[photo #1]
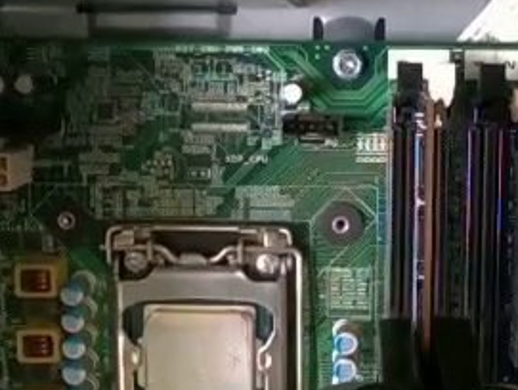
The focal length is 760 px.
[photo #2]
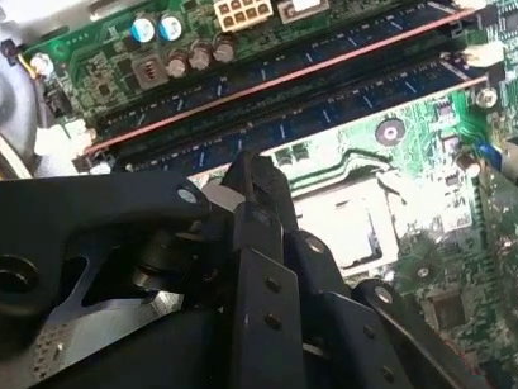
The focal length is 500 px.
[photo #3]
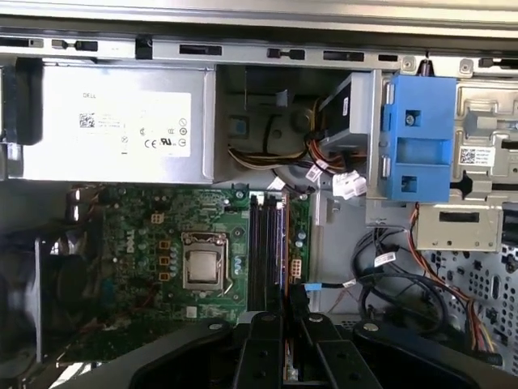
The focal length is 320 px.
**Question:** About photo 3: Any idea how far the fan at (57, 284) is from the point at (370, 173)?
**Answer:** approx. 24.9 cm

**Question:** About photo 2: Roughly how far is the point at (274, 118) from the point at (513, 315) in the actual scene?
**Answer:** approx. 14.8 cm

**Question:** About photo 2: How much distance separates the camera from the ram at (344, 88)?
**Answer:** approx. 18.6 cm

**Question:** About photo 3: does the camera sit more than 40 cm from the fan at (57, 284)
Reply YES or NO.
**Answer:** NO

